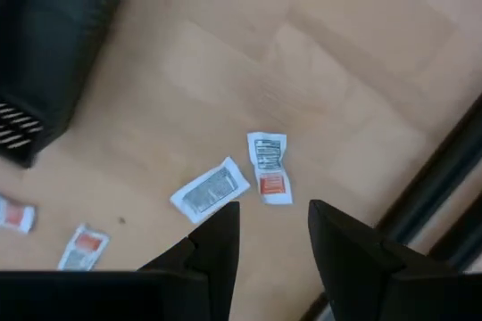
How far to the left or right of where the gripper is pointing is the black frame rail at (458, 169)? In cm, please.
right: 14.9 cm

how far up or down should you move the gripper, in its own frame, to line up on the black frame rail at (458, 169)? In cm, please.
down: 2.5 cm

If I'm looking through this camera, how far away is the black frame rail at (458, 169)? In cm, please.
21.4 cm

